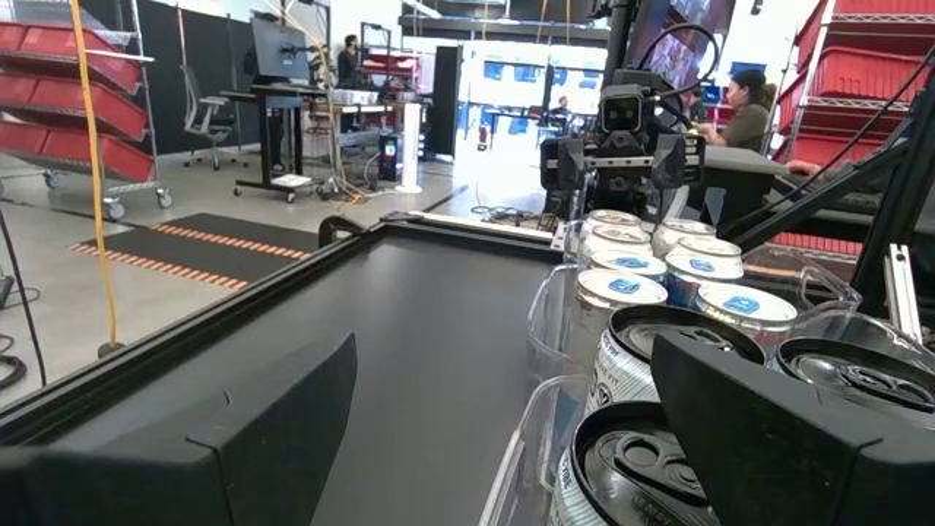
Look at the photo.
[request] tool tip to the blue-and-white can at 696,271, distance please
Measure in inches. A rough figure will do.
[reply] 10
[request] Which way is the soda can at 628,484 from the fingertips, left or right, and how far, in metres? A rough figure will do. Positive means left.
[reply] -0.03
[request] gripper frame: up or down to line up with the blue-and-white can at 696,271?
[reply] down
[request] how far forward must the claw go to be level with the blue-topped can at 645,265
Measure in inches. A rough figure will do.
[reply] 8
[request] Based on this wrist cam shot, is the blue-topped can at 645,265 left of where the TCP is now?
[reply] No.
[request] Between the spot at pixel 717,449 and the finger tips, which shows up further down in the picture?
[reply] The spot at pixel 717,449.
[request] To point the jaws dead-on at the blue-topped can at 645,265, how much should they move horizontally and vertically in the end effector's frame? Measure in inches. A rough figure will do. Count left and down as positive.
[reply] -4, 2
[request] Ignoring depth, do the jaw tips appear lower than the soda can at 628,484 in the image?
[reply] No.
